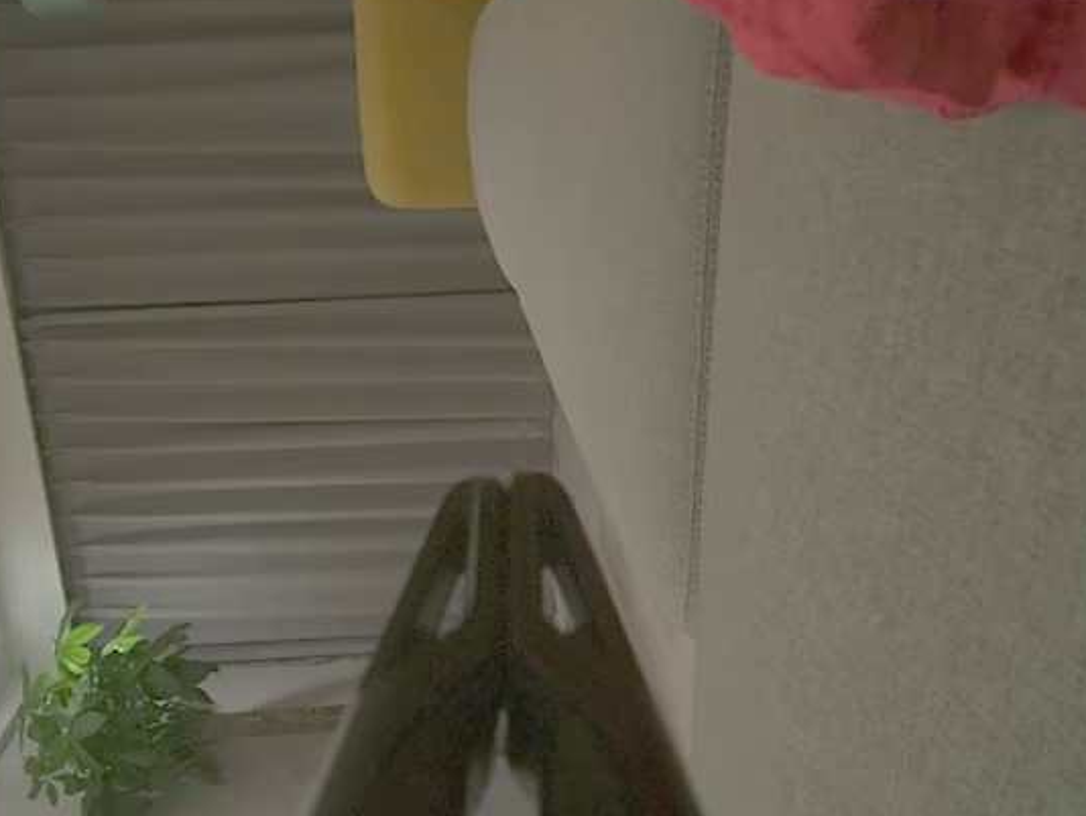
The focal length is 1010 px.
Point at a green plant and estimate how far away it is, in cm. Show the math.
Pixel: (118, 705)
Edges: (26, 741), (198, 731)
Size in the image = √((198 - 26)² + (741 - 731)²) = 172 px
Real size ≈ 59.5 cm
Depth = focal length × real size / size in the image = 1010 × 59.5 / 172 = 349.4 cm
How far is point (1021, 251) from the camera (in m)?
0.188
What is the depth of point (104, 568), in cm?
415.0
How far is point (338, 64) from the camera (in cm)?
358.2
